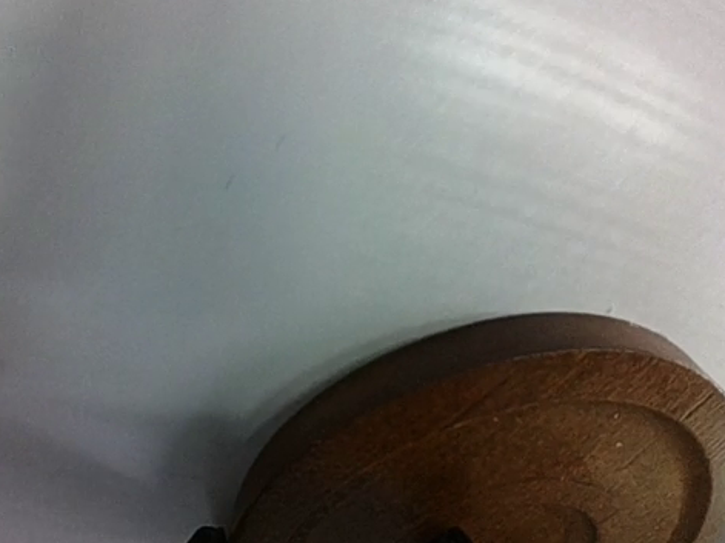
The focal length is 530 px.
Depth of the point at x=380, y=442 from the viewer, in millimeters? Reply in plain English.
Around 74 millimetres.
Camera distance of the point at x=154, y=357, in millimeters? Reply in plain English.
Roughly 75 millimetres from the viewpoint.
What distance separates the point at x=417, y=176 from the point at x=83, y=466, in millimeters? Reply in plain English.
My estimate is 77 millimetres.
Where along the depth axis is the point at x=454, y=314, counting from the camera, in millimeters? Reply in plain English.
Approximately 75 millimetres.
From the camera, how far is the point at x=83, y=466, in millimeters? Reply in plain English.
The camera is 82 millimetres from the point at x=83, y=466.
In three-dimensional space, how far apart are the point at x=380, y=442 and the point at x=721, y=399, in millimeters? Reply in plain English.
Just about 62 millimetres.
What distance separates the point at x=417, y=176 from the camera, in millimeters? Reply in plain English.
It's 67 millimetres away.
